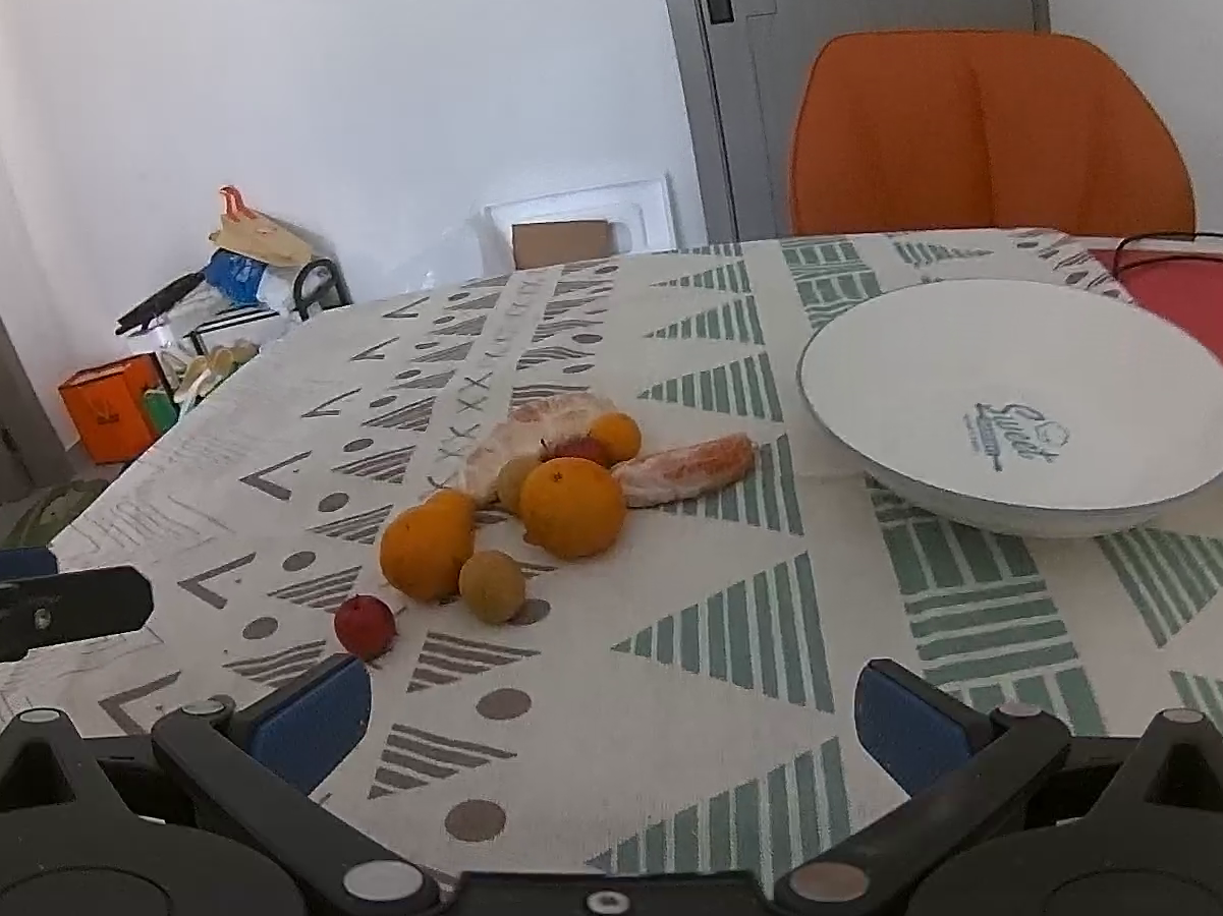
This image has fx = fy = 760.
dist the white plate at (1013, 408) to the small yellow-brown fruit at (493, 582): 25.2 cm
width across the orange at (572, 509): 4.2 cm
required jaw opening for the small yellow-brown fruit at (493, 582): 2.4 cm
less depth (the small yellow-brown fruit at (493, 582) vs the white plate at (1013, 408)): the small yellow-brown fruit
